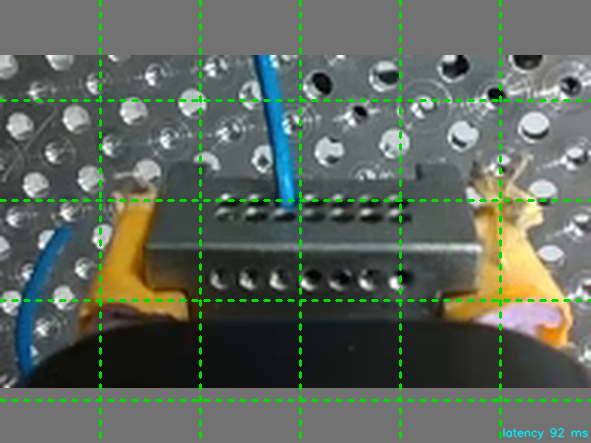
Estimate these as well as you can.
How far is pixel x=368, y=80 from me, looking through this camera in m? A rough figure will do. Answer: 0.26 metres.
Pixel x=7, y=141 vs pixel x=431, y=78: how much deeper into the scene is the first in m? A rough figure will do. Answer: 0.04 metres.
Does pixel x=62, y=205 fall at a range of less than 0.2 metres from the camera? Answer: No.
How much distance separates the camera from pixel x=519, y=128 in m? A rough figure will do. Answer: 0.26 metres.
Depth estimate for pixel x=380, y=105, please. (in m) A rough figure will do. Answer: 0.26 metres.
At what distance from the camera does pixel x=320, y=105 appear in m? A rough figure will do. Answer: 0.27 metres.
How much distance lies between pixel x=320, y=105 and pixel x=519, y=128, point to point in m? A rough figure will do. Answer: 0.06 metres.
